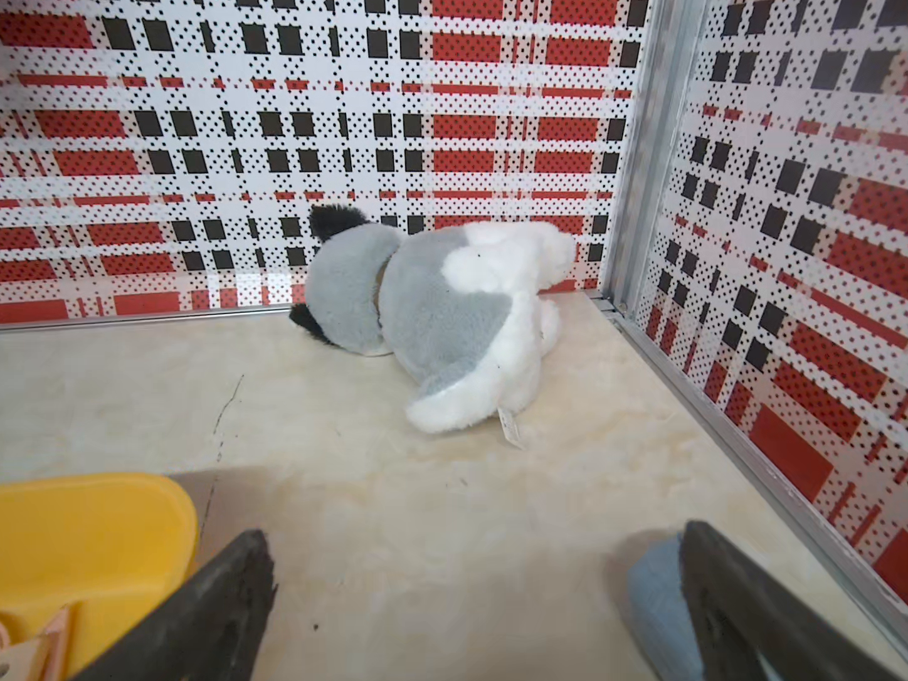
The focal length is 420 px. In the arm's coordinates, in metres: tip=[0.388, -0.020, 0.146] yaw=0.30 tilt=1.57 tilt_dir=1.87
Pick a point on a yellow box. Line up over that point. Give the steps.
Yellow box: pixel (26, 538)
Spot straight below the gripper: below the image
Offset right in the image ≈ -0.217 m
Offset up in the image ≈ 0.076 m
Image right, in the arm's axes = (cos(yaw), sin(yaw)) = (cos(0.30), sin(0.30)) = (0.955, 0.296)
Image up, in the arm's axes = (-sin(yaw), cos(yaw)) = (-0.296, 0.955)
Move = offset right · image right + offset up · image up = -0.217 · (0.955, 0.296) + 0.076 · (-0.296, 0.955) = (-0.230, 0.008) m
New position = tip + move = (0.388, -0.020) + (-0.230, 0.008) = (0.158, -0.012) m
Distance to move = √((-0.230)² + 0.008²) = 0.230 m
Lined up to begin with (within 0.02 m)? 0.230 ≥ 0.02, so no
